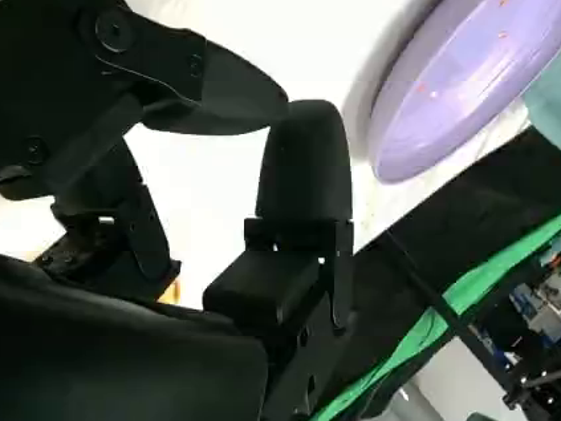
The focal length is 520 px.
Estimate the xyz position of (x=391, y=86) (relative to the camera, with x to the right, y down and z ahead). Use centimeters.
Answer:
(6.0, -6.7, 28.1)

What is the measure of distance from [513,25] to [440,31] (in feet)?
0.438

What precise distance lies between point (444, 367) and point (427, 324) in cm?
107.7

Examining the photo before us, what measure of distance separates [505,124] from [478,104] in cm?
19.9

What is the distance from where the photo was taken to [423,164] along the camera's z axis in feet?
1.332

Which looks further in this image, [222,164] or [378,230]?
[378,230]

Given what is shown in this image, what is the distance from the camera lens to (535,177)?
0.947m

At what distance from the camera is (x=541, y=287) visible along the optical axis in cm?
484.9

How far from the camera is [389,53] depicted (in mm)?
282

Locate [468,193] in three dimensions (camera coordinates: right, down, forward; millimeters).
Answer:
(349, -32, 966)

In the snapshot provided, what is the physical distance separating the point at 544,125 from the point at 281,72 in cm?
35.5

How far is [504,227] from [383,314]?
0.269 m

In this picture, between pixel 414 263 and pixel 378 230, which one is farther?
pixel 414 263

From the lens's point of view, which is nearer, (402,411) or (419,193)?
(419,193)

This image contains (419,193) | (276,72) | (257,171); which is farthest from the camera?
(419,193)

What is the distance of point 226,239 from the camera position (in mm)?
338

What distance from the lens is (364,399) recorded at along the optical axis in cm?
105.8

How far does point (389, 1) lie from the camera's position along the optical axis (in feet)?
0.801

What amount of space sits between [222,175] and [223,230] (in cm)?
6.1

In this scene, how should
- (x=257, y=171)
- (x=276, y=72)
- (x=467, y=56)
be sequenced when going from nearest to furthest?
(x=276, y=72), (x=257, y=171), (x=467, y=56)

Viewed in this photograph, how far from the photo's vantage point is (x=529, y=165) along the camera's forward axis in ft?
3.137

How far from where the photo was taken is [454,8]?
0.251m

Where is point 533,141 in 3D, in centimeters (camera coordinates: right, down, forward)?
(47.3, -12.9, 97.0)
